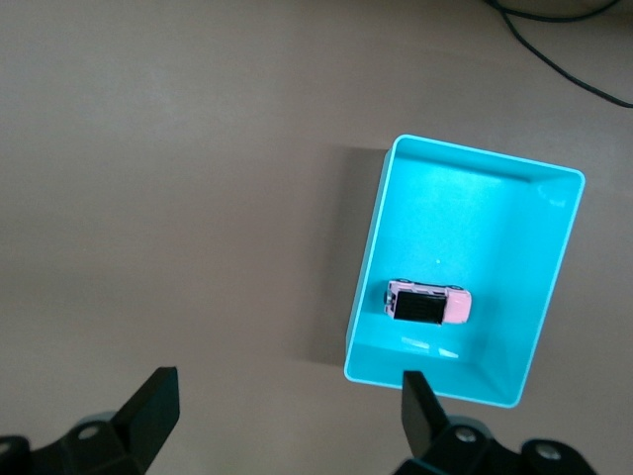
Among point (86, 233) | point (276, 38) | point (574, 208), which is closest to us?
point (574, 208)

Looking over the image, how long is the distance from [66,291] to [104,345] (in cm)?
10.2

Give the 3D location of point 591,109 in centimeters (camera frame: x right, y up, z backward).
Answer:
(39.4, 18.7, -54.7)

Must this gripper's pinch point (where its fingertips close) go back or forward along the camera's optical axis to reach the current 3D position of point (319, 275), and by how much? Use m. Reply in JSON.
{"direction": "forward", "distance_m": 0.419}

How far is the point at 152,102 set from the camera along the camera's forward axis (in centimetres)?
54.2

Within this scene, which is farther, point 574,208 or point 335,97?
point 335,97

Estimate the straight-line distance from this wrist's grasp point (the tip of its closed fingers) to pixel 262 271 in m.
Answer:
0.424

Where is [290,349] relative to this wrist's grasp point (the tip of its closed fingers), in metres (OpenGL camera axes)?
(-0.034, -0.114, -0.437)

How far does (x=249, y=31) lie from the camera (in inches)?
20.78

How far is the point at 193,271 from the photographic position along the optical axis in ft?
1.904

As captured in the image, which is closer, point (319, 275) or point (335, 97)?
point (335, 97)

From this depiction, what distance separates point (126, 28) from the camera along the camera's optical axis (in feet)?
1.726

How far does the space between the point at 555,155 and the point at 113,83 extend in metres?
0.646

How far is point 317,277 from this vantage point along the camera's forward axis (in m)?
0.584

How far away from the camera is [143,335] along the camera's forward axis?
1.955 ft

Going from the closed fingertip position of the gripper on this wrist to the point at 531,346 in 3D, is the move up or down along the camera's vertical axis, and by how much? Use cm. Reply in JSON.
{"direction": "down", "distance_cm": 8.0}

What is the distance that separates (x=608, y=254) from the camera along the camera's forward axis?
58.1 centimetres

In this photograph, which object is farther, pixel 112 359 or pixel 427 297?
pixel 112 359

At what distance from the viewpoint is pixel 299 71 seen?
1.760ft

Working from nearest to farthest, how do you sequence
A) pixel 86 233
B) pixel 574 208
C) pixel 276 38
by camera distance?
pixel 574 208
pixel 276 38
pixel 86 233

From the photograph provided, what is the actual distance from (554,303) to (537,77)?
13.35 inches

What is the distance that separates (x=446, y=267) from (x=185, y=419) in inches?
19.00

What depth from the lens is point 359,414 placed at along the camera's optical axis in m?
0.619

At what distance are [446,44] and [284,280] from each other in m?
0.411

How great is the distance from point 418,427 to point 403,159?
1.556 feet

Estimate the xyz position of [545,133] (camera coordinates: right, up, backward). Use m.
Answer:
(0.330, 0.154, -0.552)

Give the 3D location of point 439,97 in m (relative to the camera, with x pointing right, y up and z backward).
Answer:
(0.172, 0.202, -0.543)
